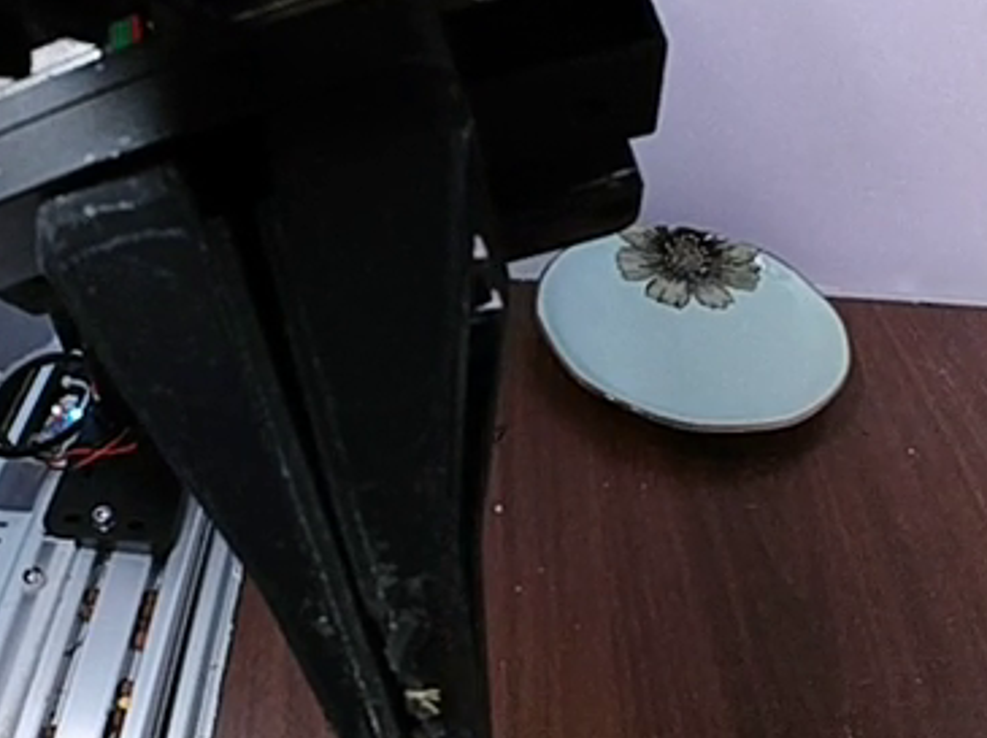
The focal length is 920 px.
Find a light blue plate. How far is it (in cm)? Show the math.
Pixel: (747, 358)
Edges: (539, 289), (846, 374)
Size in the image = sqrt((846 - 539)^2 + (374 - 289)^2) = 319 px
Physical size: about 19.7 cm
Distance from the camera = focal length * physical size / size in the image = 920 * 19.7 / 319 = 56.8 cm
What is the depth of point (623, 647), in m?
0.396
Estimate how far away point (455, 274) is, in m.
0.088
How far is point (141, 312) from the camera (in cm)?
8.9
